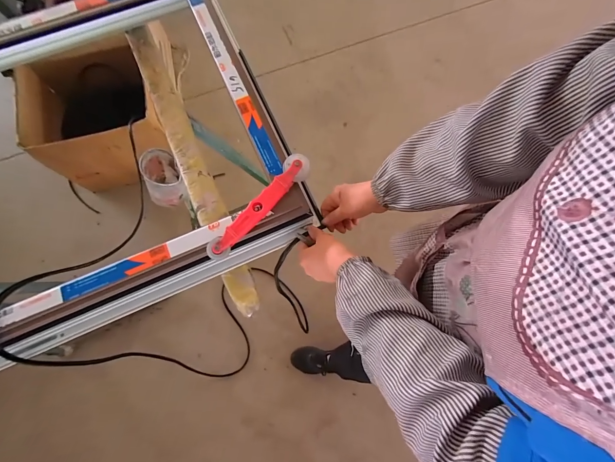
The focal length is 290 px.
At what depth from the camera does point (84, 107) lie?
48.51 inches

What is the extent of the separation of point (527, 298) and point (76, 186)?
1.774 m

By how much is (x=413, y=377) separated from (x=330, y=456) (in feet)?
3.923

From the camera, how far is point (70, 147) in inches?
42.96

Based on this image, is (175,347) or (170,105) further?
(175,347)

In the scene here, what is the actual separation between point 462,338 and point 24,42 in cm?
89.8

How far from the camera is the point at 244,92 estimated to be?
0.506 meters

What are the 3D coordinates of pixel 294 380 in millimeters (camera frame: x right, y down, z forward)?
(-54, 633, 1249)

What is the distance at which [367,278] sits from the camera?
377mm

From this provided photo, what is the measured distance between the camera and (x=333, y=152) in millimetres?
1536

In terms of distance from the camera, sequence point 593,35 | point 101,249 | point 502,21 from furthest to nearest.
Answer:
point 502,21
point 101,249
point 593,35

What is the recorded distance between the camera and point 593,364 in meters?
0.155

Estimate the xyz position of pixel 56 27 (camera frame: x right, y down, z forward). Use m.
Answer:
(-0.479, -0.388, 0.569)

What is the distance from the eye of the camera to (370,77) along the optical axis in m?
1.682

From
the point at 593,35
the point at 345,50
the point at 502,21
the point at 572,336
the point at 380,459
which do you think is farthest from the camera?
the point at 502,21

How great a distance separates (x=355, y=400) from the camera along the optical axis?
1240 millimetres

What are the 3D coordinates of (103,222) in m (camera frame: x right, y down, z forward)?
(-0.993, -0.043, 1.441)

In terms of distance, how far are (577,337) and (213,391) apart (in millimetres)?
1345

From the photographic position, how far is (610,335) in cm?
15.6

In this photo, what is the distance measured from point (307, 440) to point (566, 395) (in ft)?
4.331

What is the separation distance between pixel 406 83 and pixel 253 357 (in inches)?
63.98

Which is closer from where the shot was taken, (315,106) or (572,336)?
(572,336)

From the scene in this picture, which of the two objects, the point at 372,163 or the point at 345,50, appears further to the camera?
the point at 345,50
